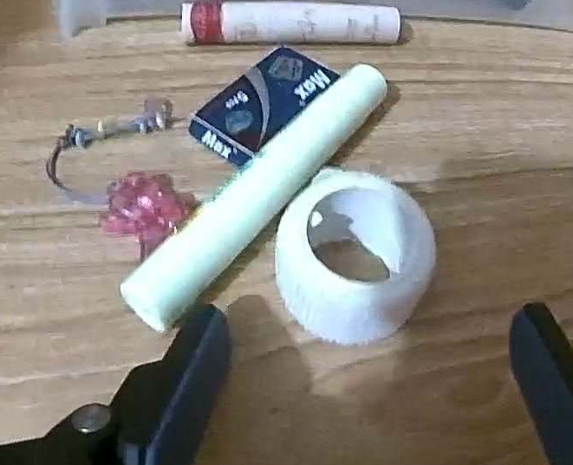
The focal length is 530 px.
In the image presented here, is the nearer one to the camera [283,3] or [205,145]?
[205,145]

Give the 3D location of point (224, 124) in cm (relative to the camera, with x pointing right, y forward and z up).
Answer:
(-1.9, 16.2, 3.3)

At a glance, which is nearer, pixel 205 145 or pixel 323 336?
pixel 323 336

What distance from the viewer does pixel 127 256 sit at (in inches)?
5.64

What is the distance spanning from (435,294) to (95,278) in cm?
9.4

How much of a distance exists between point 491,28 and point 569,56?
0.041 metres

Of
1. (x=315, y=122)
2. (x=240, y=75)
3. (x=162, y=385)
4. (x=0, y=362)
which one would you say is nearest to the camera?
(x=162, y=385)

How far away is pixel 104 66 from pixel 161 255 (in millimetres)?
91

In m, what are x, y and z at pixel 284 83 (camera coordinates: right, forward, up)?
(-0.001, 0.173, 0.049)

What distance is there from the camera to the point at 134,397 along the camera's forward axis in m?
0.087

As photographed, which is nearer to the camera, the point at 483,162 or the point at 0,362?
the point at 0,362

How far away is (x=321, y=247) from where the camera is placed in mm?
150

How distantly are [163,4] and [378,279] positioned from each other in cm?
13.2

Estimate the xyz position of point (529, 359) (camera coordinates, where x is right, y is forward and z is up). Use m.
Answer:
(0.048, 0.097, -0.027)

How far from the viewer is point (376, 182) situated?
0.131 meters

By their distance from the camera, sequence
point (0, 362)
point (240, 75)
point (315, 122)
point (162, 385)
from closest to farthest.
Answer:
point (162, 385), point (0, 362), point (315, 122), point (240, 75)

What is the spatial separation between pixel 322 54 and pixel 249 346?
0.116 metres

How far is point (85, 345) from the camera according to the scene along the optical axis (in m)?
0.129

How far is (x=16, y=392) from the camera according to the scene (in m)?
0.120

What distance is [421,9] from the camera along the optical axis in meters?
0.208

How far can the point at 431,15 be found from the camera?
212 millimetres

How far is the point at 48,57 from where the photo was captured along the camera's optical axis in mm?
181

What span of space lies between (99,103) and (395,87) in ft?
0.350
